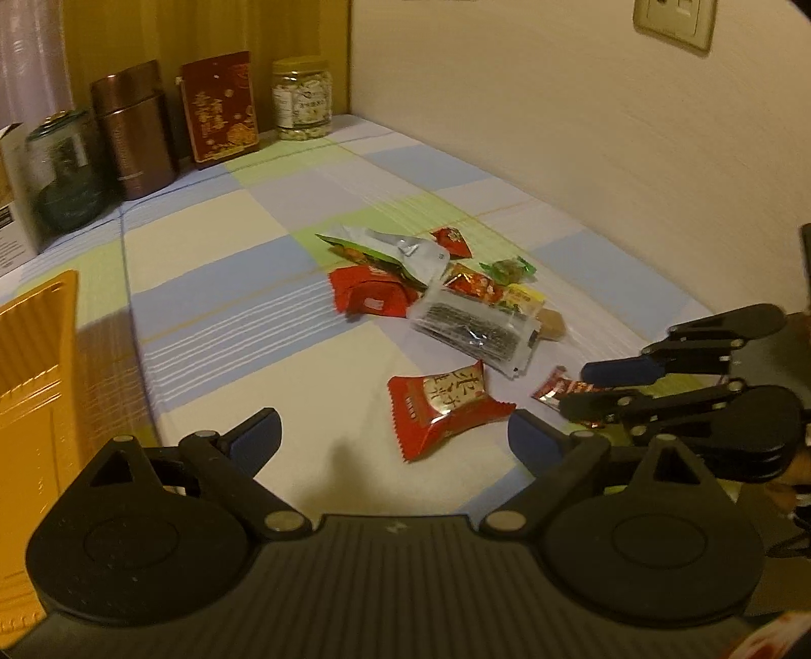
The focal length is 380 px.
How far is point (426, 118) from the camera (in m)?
0.544
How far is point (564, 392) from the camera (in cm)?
22.1
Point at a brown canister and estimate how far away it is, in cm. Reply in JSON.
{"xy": [127, 99], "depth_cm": 34.7}
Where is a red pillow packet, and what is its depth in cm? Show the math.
Location: (432, 408)
Opposite edges: (393, 423), (484, 380)
Apparent size = √((484 - 393)² + (423 - 380)²) = 101 px
Actual size ≈ 5.6 cm
Distance = focal length × actual size / apparent size = 380 × 5.6 / 101 = 21.1 cm
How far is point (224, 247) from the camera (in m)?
0.346
